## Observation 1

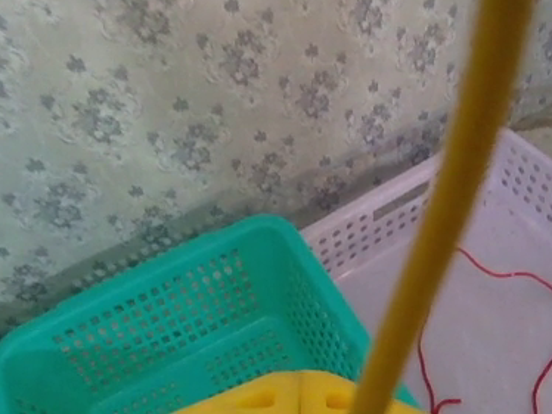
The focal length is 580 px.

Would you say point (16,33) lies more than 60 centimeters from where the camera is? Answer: No.
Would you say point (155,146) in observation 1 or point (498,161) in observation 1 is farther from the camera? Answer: point (498,161) in observation 1
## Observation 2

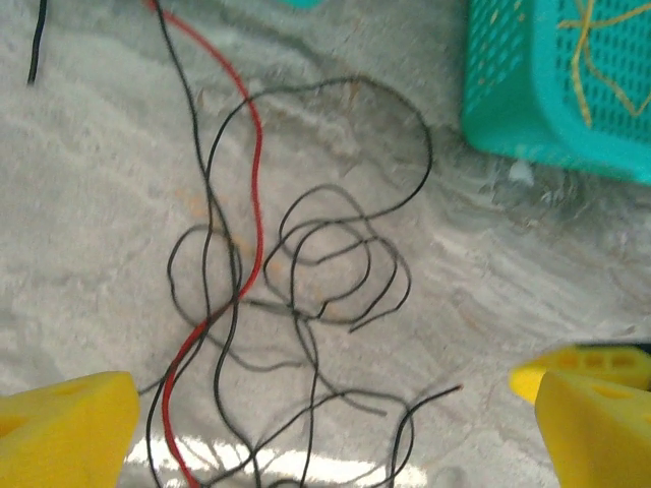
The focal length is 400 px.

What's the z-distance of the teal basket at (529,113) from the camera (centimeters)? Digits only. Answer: 17.8
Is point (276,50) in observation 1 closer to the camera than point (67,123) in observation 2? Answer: No.
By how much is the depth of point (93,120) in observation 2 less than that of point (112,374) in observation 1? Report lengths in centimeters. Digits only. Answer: 30.8
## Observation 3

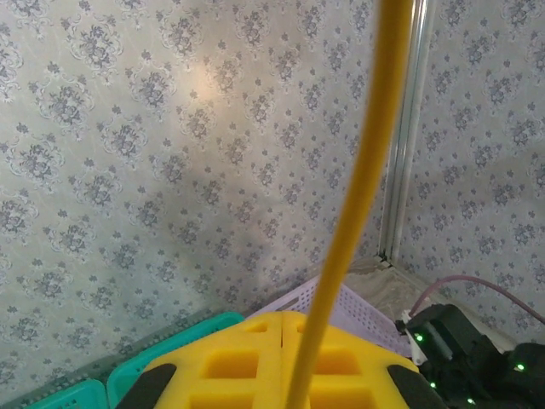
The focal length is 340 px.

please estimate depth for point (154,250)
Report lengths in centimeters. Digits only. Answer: 59.7
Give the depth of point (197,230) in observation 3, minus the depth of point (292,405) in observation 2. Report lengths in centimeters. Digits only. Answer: 40.1
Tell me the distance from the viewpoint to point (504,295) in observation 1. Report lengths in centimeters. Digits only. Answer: 52.9
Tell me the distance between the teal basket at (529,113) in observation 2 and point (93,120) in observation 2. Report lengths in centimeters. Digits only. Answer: 21.5
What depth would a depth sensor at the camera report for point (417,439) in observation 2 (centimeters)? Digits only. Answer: 24.8
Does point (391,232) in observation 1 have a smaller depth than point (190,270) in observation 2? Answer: No.
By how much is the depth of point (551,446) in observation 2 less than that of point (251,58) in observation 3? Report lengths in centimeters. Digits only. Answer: 45.7
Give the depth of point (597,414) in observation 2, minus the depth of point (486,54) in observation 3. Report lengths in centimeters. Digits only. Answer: -53.3
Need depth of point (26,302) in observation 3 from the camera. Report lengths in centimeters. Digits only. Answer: 51.5
